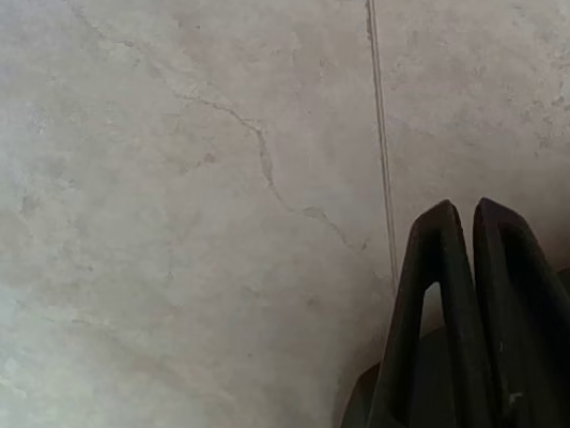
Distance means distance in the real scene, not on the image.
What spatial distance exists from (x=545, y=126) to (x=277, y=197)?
0.511 feet

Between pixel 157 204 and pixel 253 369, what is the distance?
141 millimetres

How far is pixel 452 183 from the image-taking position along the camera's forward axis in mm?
391

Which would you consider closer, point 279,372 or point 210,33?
point 210,33

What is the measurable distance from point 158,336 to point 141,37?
200mm

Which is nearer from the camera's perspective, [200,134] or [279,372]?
[200,134]

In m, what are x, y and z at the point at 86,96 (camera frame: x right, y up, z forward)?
(-0.098, 0.059, 0.377)

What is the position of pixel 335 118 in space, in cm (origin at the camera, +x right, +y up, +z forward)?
(2.8, 5.1, 37.3)

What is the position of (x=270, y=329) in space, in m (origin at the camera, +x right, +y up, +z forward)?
(-0.009, -0.076, 0.461)

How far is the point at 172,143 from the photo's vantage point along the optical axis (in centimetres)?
38.9

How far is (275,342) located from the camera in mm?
467

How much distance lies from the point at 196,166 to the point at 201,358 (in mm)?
149

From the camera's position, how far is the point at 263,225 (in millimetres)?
415

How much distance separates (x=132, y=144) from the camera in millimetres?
391

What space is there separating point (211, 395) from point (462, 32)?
11.92 inches

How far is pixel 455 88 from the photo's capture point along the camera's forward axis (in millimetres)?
360

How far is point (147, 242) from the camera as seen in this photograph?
0.427 meters

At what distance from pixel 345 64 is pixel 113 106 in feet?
0.396

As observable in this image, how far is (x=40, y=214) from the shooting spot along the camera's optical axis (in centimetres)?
41.9

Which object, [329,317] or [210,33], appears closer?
[210,33]

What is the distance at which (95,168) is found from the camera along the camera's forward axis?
401 mm
